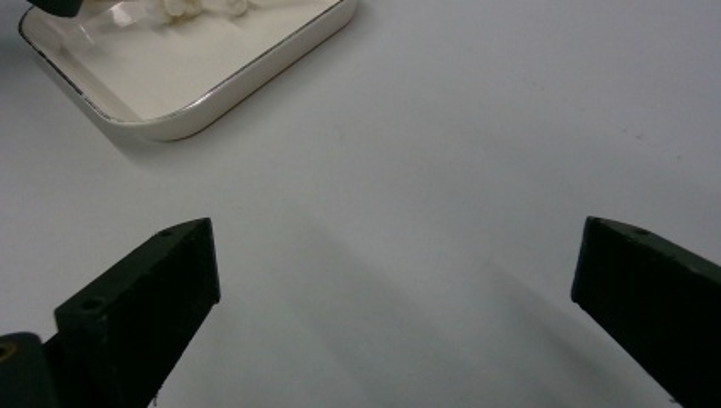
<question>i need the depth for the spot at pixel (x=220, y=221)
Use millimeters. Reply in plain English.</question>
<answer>The camera is 141 mm from the spot at pixel (x=220, y=221).</answer>
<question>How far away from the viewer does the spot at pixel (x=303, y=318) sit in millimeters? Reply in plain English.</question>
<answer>Roughly 118 mm from the viewpoint.</answer>
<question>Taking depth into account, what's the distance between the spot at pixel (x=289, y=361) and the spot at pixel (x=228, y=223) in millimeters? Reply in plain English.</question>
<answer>Close to 57 mm.</answer>
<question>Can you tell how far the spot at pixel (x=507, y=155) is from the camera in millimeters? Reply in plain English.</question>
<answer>Estimated at 145 mm.</answer>
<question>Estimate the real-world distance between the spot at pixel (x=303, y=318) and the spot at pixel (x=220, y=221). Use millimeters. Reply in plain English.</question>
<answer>It's about 51 mm.</answer>
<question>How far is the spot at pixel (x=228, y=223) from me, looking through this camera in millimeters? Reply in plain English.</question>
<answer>Around 140 mm.</answer>
